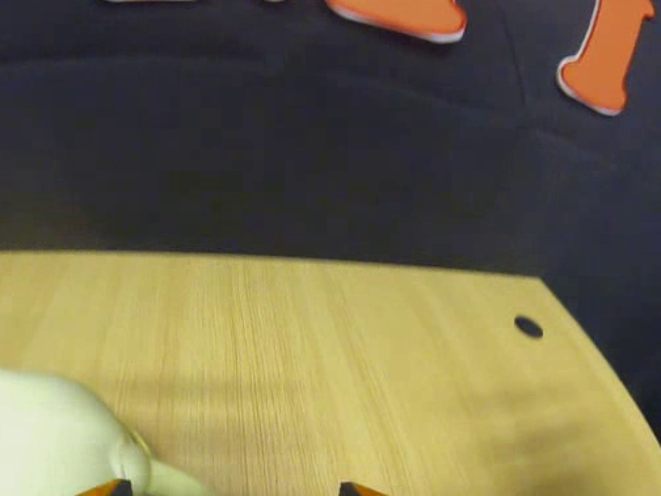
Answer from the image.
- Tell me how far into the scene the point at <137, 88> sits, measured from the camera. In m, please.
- 0.355 m
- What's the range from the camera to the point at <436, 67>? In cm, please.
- 36.6 cm
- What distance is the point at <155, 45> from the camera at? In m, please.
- 0.324 m
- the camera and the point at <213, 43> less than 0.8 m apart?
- yes
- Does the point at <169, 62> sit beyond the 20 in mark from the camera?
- no
